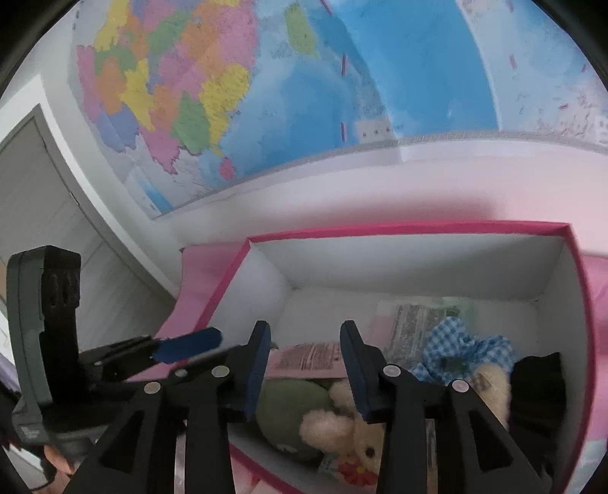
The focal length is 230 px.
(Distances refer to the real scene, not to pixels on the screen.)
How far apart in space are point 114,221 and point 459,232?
56.68 inches

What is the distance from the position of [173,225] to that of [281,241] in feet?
1.354

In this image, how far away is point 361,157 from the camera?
16.5 cm

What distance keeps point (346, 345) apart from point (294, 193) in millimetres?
177

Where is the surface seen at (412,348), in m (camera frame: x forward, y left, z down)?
(0.163, -0.084, 0.064)

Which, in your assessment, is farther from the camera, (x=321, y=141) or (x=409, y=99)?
(x=321, y=141)

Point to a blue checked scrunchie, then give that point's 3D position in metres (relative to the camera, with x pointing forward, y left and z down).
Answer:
(452, 342), at (0.125, -0.095, 0.049)

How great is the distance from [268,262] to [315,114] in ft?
0.533

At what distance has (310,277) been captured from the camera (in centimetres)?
25.4

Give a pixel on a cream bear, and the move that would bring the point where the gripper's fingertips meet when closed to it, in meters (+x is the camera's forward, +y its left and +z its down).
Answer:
(357, 429), offset (-0.031, -0.026, 0.048)

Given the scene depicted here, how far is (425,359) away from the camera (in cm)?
13.4

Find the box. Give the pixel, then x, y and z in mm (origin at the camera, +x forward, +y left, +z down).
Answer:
(433, 228), at (133, -81, -24)

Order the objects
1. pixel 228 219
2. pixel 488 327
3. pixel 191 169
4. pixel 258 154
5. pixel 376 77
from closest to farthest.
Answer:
pixel 376 77 → pixel 488 327 → pixel 258 154 → pixel 191 169 → pixel 228 219

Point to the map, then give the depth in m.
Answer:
[266,95], 0.153 m

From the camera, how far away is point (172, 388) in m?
0.066

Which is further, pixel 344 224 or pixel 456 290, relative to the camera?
pixel 344 224

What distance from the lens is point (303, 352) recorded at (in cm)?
18.0

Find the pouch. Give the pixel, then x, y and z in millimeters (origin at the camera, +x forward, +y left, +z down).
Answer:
(308, 355), at (173, -1, 69)

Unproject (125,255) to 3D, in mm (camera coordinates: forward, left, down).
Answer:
(1022, 1013, -60)

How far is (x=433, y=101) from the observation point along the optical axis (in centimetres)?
10.3

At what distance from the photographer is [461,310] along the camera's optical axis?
0.559 feet

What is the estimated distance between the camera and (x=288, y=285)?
11.34 inches
